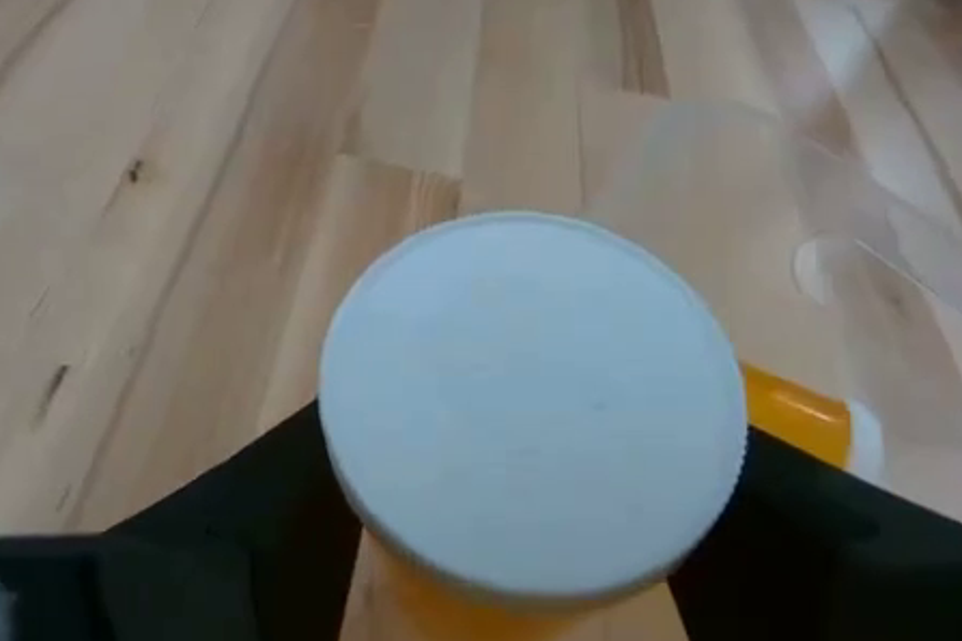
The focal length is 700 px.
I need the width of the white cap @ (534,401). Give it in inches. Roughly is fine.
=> Roughly 2 in.
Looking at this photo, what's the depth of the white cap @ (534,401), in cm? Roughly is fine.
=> Estimated at 7 cm.
